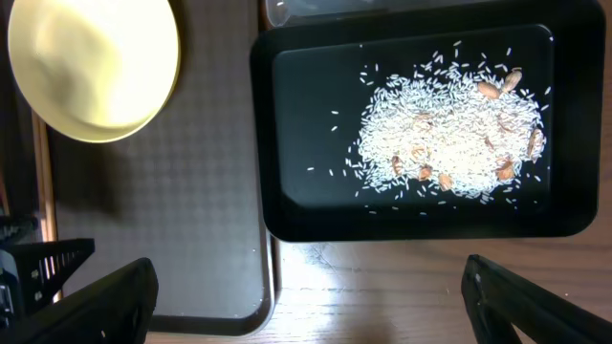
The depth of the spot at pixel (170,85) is 0.305 m.
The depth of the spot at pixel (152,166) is 0.330 m.
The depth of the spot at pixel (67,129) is 0.322 m.
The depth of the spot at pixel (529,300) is 0.066 m.
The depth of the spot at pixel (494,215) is 0.288 m.
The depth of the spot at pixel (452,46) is 0.274 m.
